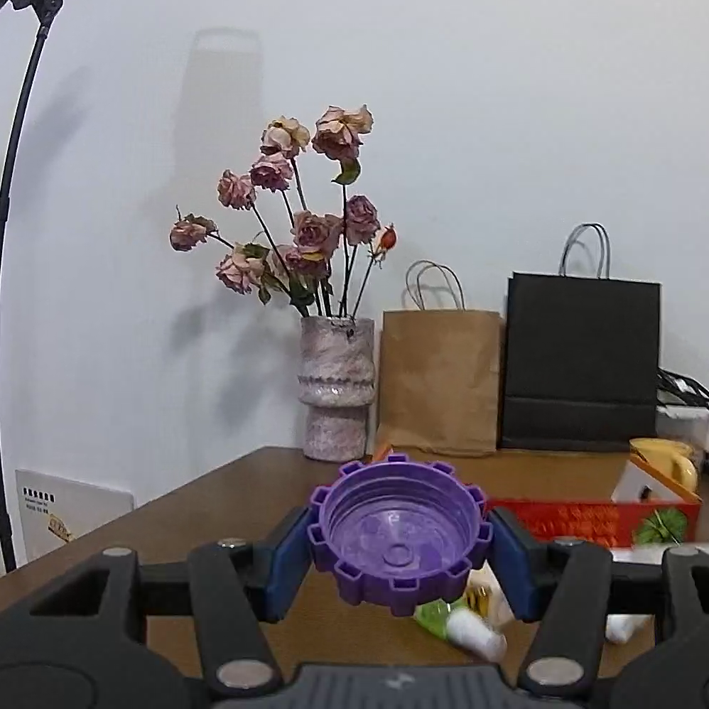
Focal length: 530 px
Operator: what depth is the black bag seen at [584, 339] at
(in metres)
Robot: I'd say 0.805 metres.
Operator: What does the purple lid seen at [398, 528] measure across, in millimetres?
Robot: I'd put it at 47 millimetres.
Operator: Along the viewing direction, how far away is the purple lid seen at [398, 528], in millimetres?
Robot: It's roughly 150 millimetres from the lens.
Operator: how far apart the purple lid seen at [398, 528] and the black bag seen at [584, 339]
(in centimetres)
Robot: Somewhere around 72.5 centimetres.
